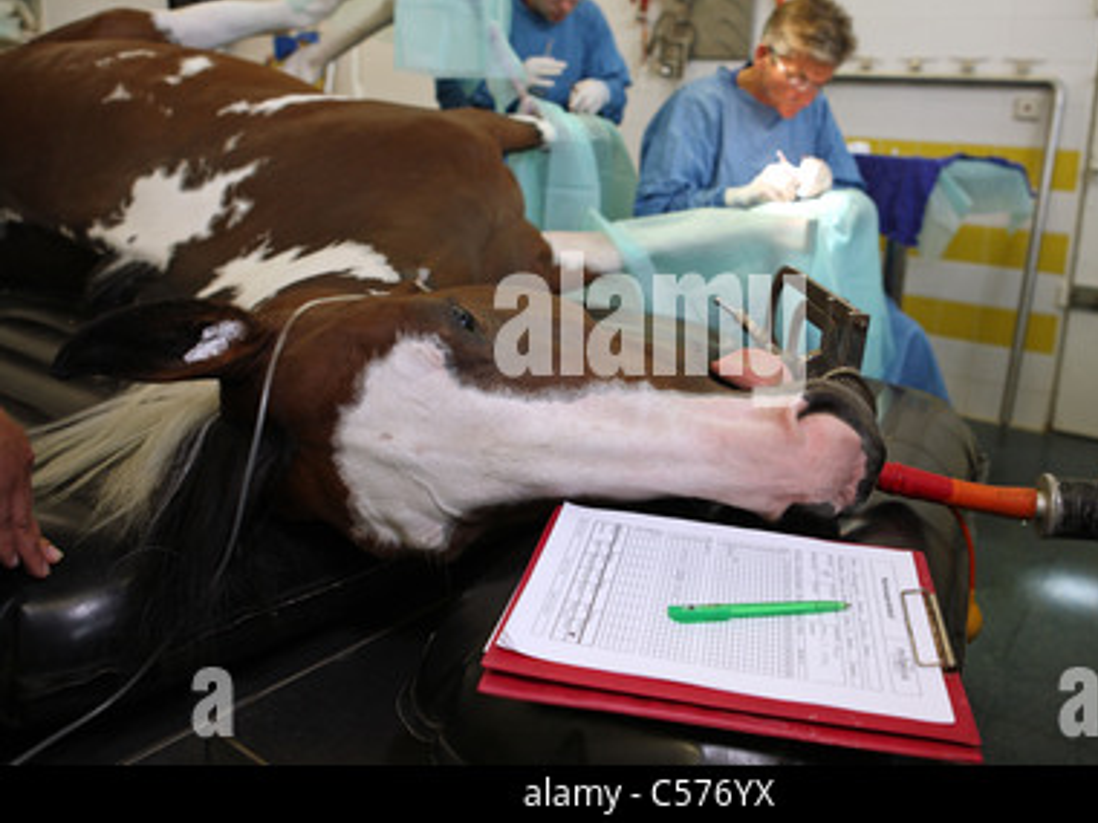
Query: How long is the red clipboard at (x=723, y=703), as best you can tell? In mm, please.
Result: In real life, the red clipboard at (x=723, y=703) is about 290 millimeters long.
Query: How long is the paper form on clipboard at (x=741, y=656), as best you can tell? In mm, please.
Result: In real life, the paper form on clipboard at (x=741, y=656) is about 278 millimeters long.
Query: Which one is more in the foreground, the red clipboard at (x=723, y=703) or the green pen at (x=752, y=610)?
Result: Of the two, the red clipboard at (x=723, y=703) and the green pen at (x=752, y=610), the one nearest the camera is the red clipboard.
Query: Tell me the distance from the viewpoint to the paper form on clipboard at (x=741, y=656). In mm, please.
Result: The camera sees the paper form on clipboard at (x=741, y=656) at a depth of 616 millimeters.
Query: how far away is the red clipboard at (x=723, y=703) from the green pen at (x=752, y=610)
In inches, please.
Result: The straight-line distance between the green pen at (x=752, y=610) and the red clipboard at (x=723, y=703) is 3.8 inches.
